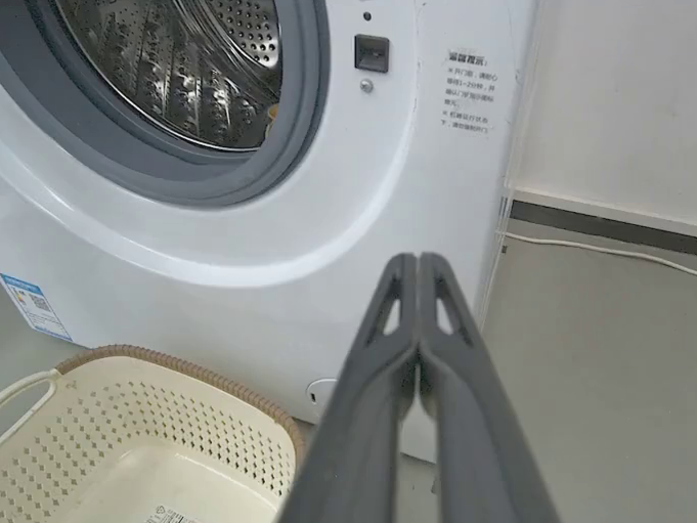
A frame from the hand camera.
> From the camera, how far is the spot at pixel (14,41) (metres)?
0.491 m.
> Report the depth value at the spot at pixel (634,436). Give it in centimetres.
62.2 cm.
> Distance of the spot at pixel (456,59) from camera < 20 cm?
No.
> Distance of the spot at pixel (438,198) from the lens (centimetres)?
35.9 cm.
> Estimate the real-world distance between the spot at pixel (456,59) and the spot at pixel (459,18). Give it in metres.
0.022 m.
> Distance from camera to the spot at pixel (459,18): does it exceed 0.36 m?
No.
